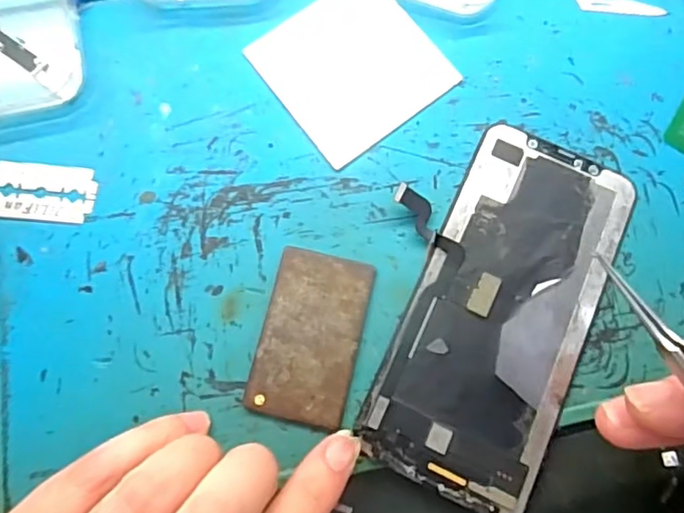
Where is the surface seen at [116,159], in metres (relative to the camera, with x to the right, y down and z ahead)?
(-0.092, -0.041, 0.240)

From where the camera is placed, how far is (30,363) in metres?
0.231

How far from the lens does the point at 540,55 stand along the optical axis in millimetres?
236

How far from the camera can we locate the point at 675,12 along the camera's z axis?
0.234 m

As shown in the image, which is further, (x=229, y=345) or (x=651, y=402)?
(x=229, y=345)

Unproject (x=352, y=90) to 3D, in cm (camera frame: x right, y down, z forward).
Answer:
(0.5, -7.2, 23.9)

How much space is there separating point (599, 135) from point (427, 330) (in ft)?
0.357

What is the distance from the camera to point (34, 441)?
228mm

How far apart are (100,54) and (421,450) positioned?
0.674 ft

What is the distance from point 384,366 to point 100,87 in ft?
0.537

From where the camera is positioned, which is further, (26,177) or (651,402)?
(26,177)

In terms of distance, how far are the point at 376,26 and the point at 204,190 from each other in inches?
4.02

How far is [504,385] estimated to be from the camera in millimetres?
220

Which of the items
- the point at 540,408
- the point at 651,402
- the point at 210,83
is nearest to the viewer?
the point at 651,402

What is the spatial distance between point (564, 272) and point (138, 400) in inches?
6.60

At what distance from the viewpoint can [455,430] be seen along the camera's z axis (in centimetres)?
21.8

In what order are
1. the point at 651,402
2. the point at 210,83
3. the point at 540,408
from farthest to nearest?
the point at 210,83, the point at 540,408, the point at 651,402

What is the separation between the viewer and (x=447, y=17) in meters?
0.239

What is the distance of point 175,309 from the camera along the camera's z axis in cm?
23.1

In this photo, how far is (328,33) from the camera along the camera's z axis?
241mm

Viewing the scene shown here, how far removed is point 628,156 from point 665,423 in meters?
0.115

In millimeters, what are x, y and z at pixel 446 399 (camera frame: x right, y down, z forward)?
(40, 51, 220)
